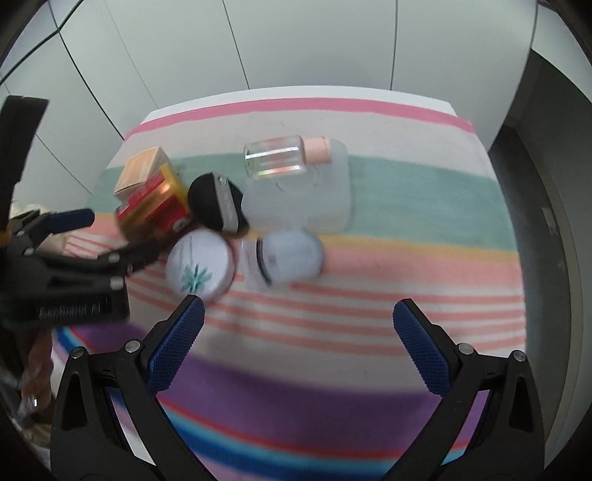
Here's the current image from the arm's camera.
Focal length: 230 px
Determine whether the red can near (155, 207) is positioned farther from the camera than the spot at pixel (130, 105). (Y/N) N
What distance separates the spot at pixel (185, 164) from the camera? 23.3 cm
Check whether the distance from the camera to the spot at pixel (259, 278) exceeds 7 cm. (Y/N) Y
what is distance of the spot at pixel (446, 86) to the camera 46.3 cm
